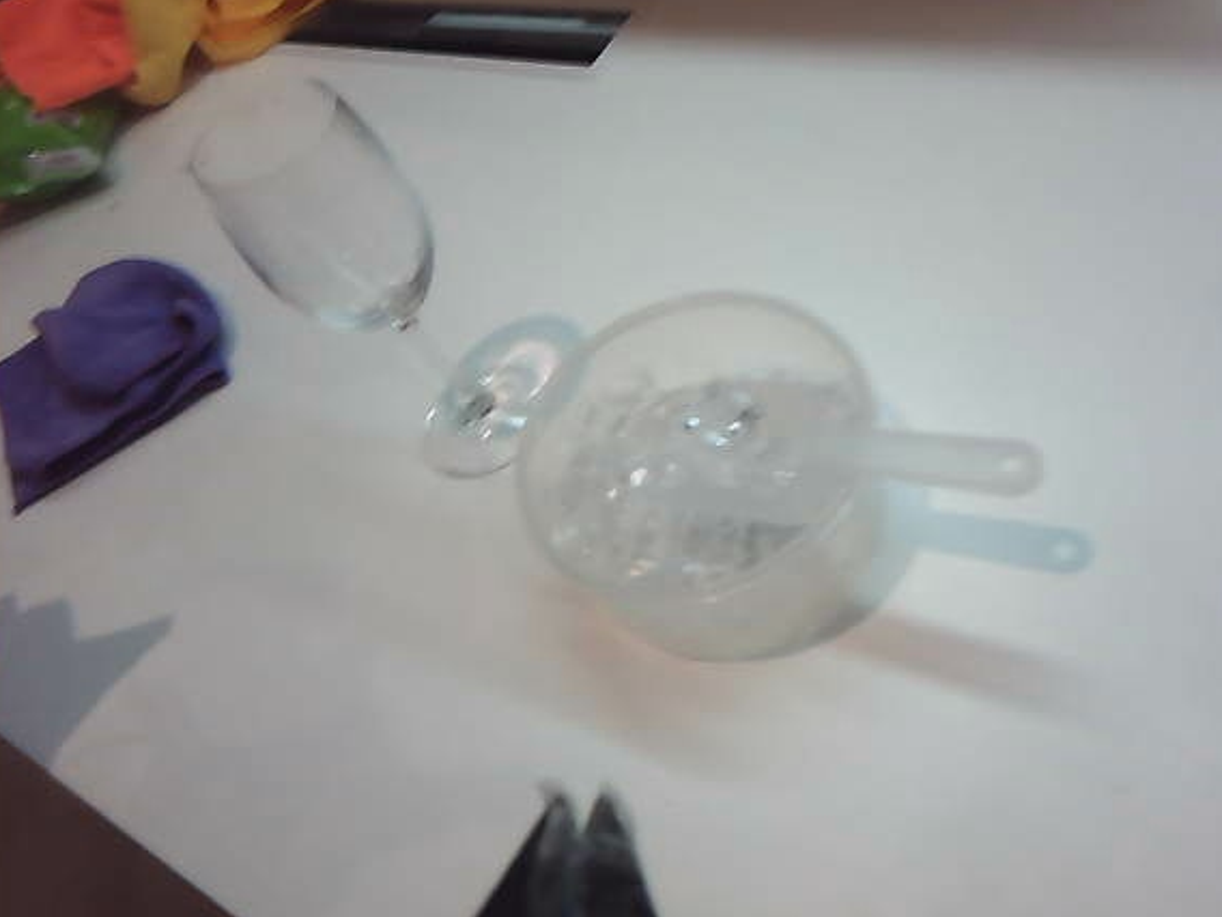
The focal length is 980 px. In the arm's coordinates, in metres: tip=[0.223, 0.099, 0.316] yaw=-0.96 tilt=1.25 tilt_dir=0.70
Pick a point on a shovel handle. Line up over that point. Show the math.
Shovel handle: at (958, 461)
Going straight down, the gripper lands: below the image
Gap right in the image ≈ 0.056 m
Gap up in the image ≈ 0.225 m
Image right, in the arm's axes = (cos(yaw), sin(yaw)) = (cos(-0.96), sin(-0.96)) = (0.574, -0.819)
Image up, in the arm's axes = (-sin(yaw), cos(yaw)) = (0.819, 0.574)
Move = gap right × image right + gap up × image up = 0.056 × (0.574, -0.819) + 0.225 × (0.819, 0.574) = (0.216, 0.083) m
Target = tip + move = (0.223, 0.099) + (0.216, 0.083) = (0.439, 0.182) m
Distance to move = √(0.216² + 0.083²) = 0.231 m
Lined up before the move (within 0.02 m)? 0.231 ≥ 0.02, so no
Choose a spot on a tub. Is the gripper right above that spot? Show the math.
Tub: at (695, 481)
Going straight down, the gripper lands: below the image
Gap right in the image ≈ -0.050 m
Gap up in the image ≈ 0.212 m
Image right, in the arm's axes = (cos(yaw), sin(yaw)) = (cos(-0.96), sin(-0.96)) = (0.574, -0.819)
Image up, in the arm's axes = (-sin(yaw), cos(yaw)) = (0.819, 0.574)
Move = gap right × image right + gap up × image up = -0.050 × (0.574, -0.819) + 0.212 × (0.819, 0.574) = (0.145, 0.163) m
Target = tip + move = (0.223, 0.099) + (0.145, 0.163) = (0.368, 0.262) m
Distance to move = √(0.145² + 0.163²) = 0.218 m
Lined up (within 0.02 m)? 0.218 ≥ 0.02, so no
